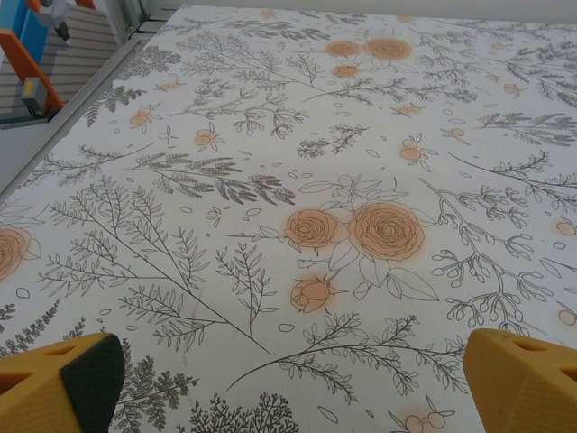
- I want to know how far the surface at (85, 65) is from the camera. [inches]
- Roughly 15.0in from the viewpoint.
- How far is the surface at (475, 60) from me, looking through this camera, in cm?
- Its depth is about 30.1cm.
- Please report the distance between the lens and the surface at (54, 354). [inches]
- Maybe 3.1in.
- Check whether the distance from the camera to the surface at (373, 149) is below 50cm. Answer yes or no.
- Yes.
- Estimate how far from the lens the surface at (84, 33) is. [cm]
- It's roughly 37.6cm from the lens.
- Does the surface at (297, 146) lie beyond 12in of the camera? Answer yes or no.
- No.
